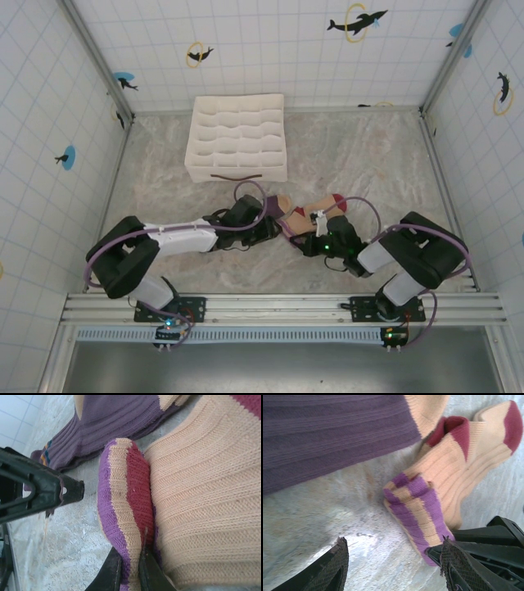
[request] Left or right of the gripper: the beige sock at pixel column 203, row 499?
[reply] Right.
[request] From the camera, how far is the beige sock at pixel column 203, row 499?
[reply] Roughly 7.6 centimetres.
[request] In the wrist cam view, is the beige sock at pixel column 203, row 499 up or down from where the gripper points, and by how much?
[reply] Up 3.6 centimetres.
